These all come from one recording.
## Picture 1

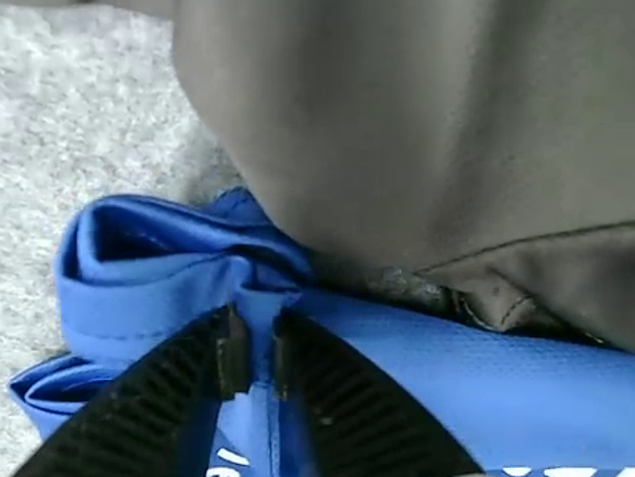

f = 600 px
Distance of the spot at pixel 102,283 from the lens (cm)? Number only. 12.1
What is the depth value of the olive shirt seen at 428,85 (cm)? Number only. 9.8
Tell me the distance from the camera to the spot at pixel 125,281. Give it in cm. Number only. 12.1
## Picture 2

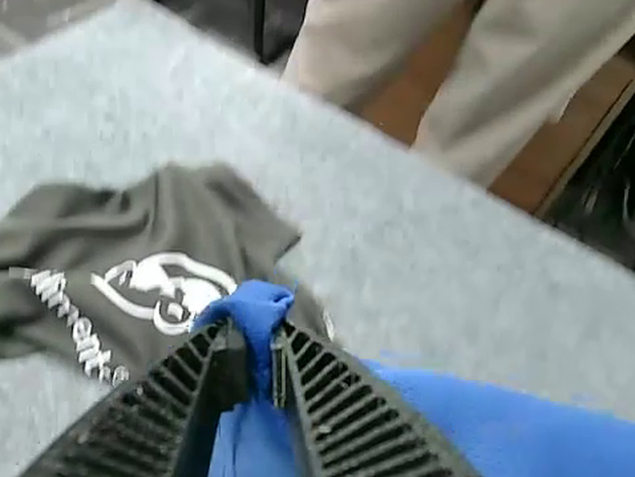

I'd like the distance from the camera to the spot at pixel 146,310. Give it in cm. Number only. 42.2
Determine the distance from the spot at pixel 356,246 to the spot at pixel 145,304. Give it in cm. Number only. 18.5
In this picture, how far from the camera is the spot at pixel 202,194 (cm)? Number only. 50.9
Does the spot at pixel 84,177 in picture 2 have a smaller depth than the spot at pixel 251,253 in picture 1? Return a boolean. false
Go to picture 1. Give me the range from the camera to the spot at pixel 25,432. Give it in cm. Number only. 19.5
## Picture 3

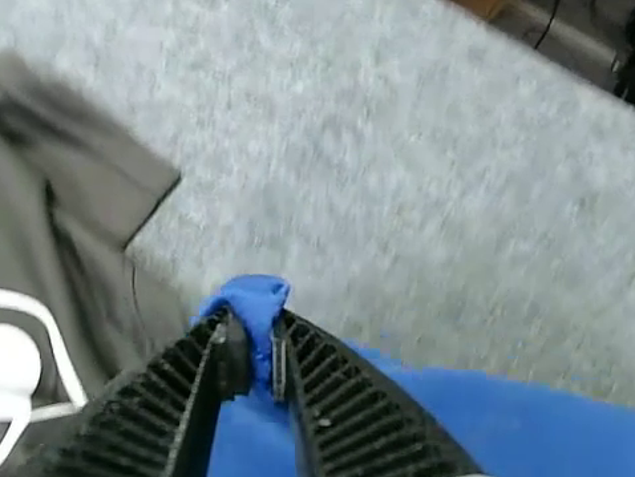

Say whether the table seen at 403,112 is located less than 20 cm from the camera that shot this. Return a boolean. false
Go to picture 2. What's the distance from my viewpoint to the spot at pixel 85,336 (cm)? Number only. 41.1
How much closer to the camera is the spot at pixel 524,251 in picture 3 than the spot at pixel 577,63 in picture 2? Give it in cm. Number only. 42.3
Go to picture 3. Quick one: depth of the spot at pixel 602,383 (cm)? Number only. 30.5
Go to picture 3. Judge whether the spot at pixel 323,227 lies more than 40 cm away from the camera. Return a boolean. false
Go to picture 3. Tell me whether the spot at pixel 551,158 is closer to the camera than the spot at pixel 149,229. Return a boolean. false
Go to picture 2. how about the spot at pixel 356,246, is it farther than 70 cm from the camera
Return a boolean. false
